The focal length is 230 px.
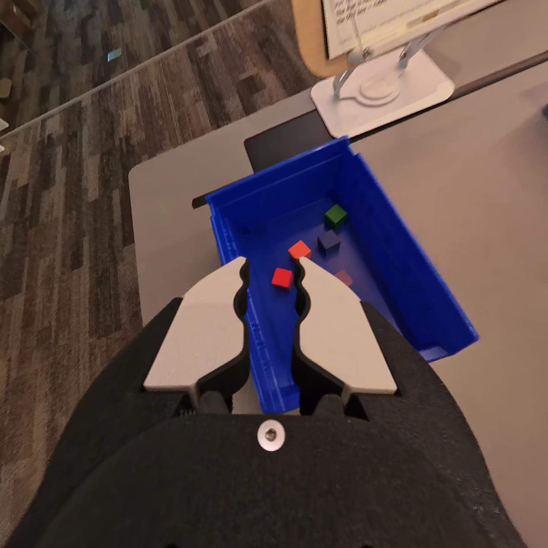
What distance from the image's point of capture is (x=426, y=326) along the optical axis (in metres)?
0.27

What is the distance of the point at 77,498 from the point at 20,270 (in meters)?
2.26

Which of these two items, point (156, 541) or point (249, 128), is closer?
point (156, 541)

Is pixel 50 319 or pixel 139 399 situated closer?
pixel 139 399

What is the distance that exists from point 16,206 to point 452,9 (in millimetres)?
2710

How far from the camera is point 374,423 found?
0.181 feet

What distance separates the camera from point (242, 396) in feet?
1.07

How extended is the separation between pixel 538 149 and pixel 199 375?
556 millimetres

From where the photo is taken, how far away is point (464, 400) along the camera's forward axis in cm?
27.6

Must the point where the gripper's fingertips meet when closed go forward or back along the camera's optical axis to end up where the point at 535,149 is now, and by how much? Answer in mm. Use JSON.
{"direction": "forward", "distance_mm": 208}

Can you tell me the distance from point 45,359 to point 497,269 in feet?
6.27

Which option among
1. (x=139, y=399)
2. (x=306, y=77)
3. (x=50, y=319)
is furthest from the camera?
(x=306, y=77)

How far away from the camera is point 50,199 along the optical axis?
1729 millimetres

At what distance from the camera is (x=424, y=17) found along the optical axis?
0.29 meters

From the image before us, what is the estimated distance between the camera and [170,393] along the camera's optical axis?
61 mm

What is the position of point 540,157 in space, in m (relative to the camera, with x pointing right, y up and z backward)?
(0.402, 0.175, -0.347)

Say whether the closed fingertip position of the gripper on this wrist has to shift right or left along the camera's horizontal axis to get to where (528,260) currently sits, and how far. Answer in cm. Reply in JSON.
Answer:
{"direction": "right", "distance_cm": 34.3}

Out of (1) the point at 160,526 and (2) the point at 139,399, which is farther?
(2) the point at 139,399

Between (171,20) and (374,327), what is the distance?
338.4cm

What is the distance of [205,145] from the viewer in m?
0.50

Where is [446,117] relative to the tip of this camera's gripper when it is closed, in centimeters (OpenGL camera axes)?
(30.2, 26.6, -25.7)

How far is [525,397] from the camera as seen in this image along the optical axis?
0.27m

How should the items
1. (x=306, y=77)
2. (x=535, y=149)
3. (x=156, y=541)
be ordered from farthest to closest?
(x=306, y=77) > (x=535, y=149) > (x=156, y=541)

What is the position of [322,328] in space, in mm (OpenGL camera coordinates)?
(17, -19, -81)

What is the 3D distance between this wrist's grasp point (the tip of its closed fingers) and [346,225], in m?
0.27

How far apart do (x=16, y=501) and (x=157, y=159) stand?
1.70m

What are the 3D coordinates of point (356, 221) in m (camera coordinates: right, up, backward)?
(0.127, 0.082, -0.356)
